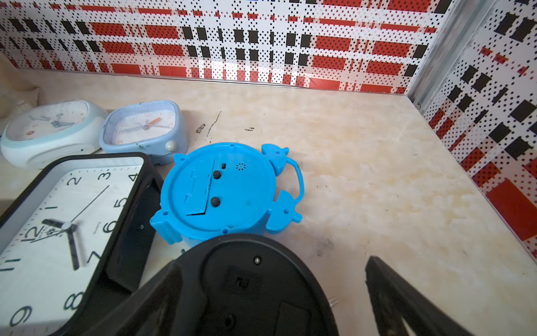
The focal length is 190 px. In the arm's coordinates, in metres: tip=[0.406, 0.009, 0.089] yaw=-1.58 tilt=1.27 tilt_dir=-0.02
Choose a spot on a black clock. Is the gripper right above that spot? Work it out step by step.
Black clock: pixel (58, 217)
Where the gripper would land: (269, 291)
Offset right in the picture ≈ -0.184 m
Offset up in the picture ≈ 0.052 m
Picture right, in the arm's axes = (cos(yaw), sin(yaw)) = (cos(-1.58), sin(-1.58)) = (-0.009, -1.000)
Picture up, in the arm's axes = (-sin(yaw), cos(yaw)) = (1.000, -0.009)
Move = offset right × picture right + offset up × picture up = -0.184 × (-0.009, -1.000) + 0.052 × (1.000, -0.009) = (0.054, 0.184) m
Target = tip + move = (0.406, 0.009) + (0.054, 0.184) = (0.460, 0.193) m
Length of the move = √(0.054² + 0.184²) = 0.192 m
Lined up (within 0.02 m)? 0.192 ≥ 0.02, so no
